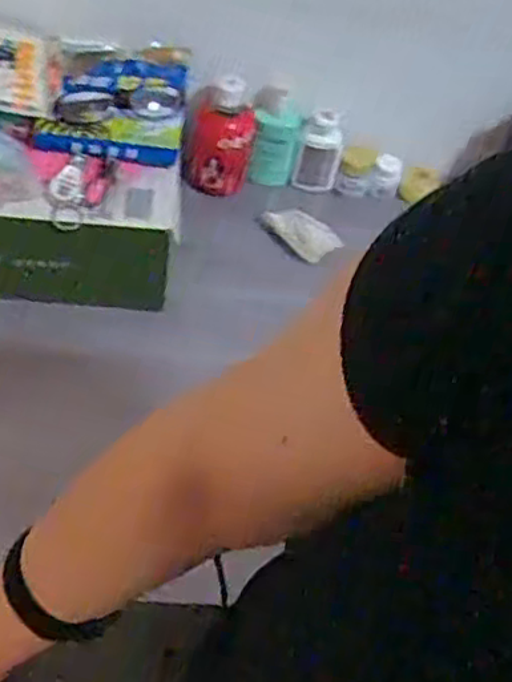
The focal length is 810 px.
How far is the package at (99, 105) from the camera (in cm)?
83.1
